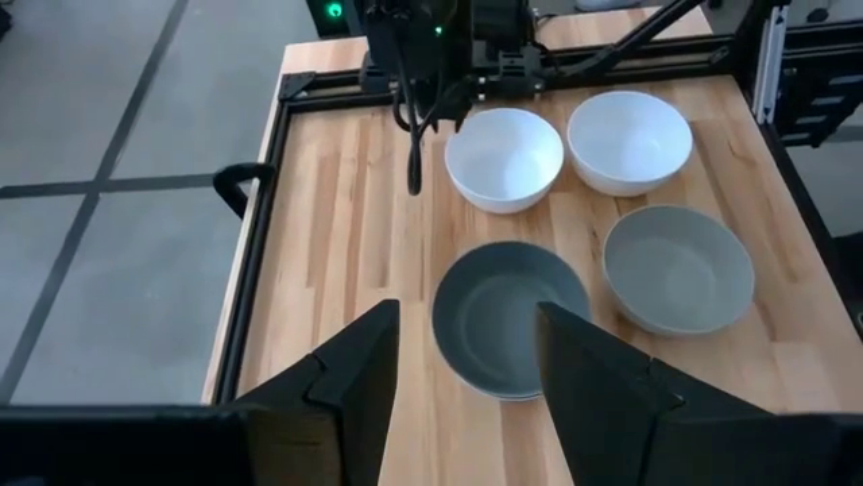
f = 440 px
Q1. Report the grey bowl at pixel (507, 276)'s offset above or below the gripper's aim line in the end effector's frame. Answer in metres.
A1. down: 0.149 m

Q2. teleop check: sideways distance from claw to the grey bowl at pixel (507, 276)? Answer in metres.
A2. right: 0.073 m

